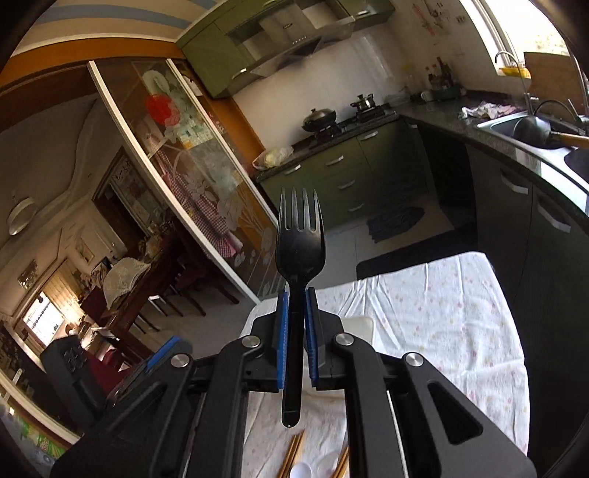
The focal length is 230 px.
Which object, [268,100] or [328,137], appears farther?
[268,100]

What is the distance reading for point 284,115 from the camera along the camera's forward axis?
2.00m

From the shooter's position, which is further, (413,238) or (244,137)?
(244,137)

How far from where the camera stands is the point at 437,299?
13.61 inches

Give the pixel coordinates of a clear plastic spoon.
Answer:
[303, 471]

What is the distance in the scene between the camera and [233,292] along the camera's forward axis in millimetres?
2201

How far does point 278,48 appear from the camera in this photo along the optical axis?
4.145 ft

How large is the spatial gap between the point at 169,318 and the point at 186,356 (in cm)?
307.5

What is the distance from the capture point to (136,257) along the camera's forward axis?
2.18 metres

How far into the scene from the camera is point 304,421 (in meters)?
0.29

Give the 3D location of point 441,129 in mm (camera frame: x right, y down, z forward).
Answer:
(676, -511, 766)

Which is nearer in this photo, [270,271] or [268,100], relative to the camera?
[270,271]

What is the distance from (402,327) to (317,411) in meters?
0.20

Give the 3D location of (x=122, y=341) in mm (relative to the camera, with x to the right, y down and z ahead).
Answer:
(-1294, 754, 1251)

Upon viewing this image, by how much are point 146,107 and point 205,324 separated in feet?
6.40

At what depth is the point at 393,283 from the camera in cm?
43.5

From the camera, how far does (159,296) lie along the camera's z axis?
7.576 ft

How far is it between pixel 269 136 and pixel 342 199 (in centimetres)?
103.4
